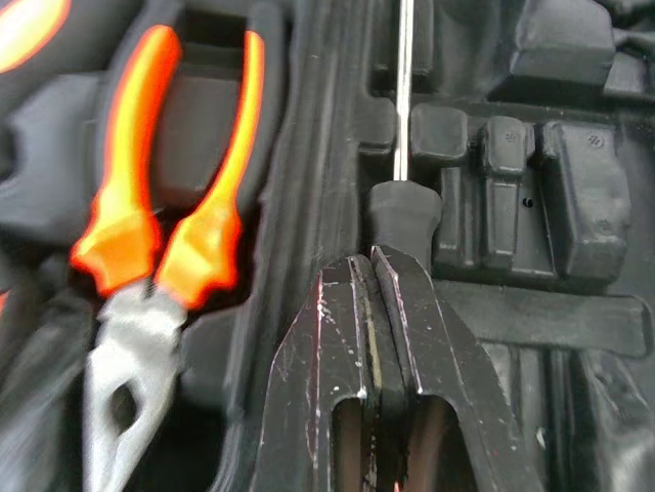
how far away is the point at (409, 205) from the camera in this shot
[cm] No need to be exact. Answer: Around 11 centimetres
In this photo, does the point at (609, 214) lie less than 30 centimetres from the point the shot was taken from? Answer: Yes
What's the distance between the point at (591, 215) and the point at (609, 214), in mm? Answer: Around 6 millimetres
